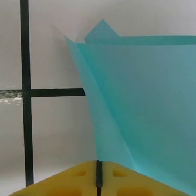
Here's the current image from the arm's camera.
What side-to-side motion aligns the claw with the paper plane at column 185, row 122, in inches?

1.8 right

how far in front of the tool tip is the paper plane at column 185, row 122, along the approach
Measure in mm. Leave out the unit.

30

